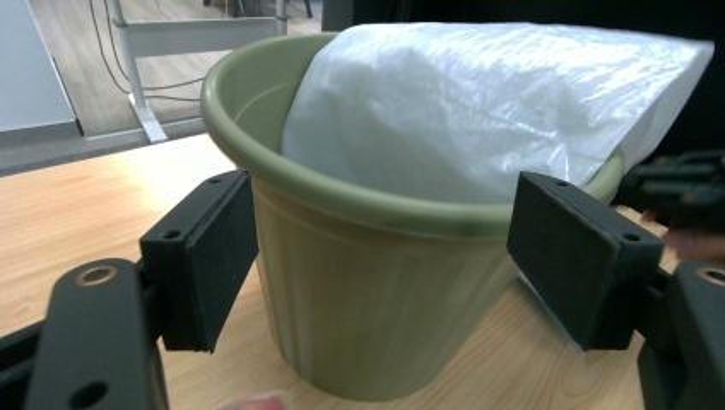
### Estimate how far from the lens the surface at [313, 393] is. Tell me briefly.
Its depth is about 26 cm.

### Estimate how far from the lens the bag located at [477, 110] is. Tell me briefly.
Its depth is about 19 cm.

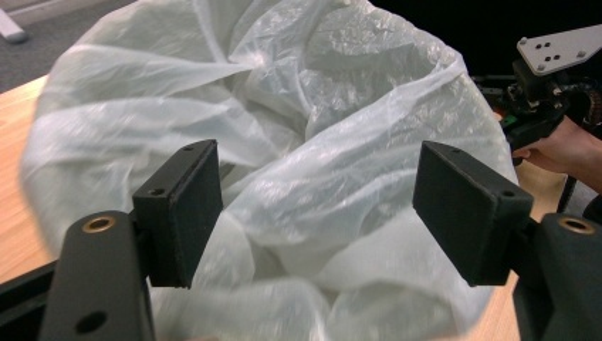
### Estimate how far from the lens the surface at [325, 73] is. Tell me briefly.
Its depth is about 21 cm.

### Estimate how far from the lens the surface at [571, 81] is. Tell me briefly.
Its depth is about 29 cm.

